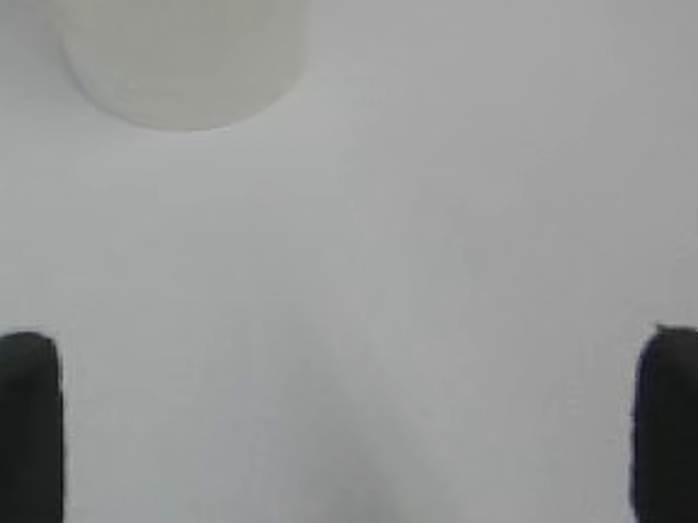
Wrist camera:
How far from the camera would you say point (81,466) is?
around 20.3 centimeters

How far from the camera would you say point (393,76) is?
around 26.0 centimeters

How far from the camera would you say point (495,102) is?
around 25.6 centimeters

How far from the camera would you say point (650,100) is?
around 25.7 centimeters

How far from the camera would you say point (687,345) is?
around 11.3 centimeters

